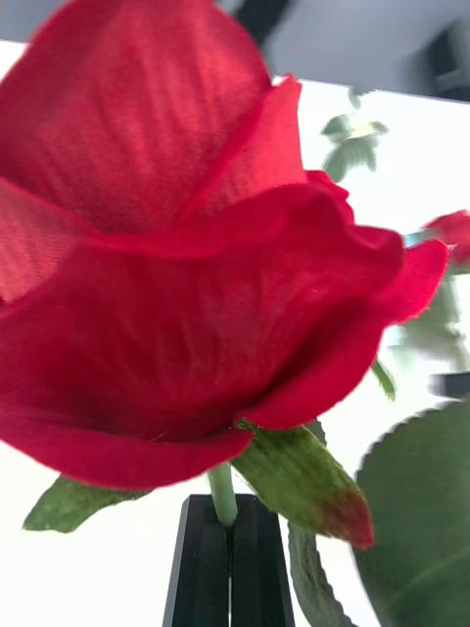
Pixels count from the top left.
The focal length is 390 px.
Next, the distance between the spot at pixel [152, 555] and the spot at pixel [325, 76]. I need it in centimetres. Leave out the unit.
190.0
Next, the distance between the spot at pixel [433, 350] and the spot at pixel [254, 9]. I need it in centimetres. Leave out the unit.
172.7
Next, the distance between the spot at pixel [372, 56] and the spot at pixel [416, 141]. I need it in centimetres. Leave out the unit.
173.2
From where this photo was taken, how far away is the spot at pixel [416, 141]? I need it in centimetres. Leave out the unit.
49.7
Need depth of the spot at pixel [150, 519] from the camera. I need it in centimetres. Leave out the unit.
26.2
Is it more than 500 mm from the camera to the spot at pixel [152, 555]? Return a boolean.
False
